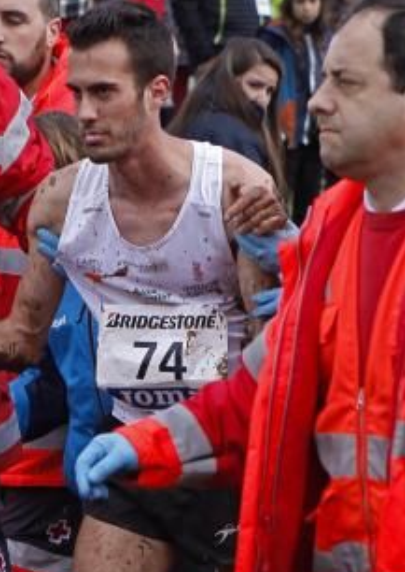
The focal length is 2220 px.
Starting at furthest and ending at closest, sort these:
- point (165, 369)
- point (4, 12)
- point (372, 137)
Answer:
point (4, 12)
point (165, 369)
point (372, 137)

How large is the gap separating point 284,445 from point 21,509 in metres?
2.03

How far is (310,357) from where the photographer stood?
13.1 feet

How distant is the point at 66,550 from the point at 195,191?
127 cm

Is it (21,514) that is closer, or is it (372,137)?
(372,137)

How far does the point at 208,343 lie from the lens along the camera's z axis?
204 inches

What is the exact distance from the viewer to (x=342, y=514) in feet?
13.0

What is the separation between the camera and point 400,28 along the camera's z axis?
3.94 m

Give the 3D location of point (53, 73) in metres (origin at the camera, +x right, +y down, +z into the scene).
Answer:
(-0.45, -0.64, 6.74)

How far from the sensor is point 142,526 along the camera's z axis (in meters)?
5.06

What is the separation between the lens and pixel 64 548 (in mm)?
5957

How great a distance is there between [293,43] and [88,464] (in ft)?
30.4

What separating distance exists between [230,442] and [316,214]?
0.48 metres

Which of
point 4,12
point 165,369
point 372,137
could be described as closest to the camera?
point 372,137

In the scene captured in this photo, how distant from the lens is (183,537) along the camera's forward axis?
5093 millimetres

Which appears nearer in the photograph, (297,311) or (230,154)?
(297,311)

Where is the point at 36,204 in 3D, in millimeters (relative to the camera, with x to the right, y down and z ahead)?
(-398, -194, 5330)

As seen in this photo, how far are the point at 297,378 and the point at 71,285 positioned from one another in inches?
58.7

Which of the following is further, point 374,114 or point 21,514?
point 21,514

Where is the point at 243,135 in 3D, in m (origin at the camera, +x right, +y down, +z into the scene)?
(0.12, -0.43, 6.44)

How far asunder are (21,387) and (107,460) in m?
1.66

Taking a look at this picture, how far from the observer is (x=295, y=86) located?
13.2 m

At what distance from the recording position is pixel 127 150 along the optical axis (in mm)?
5138
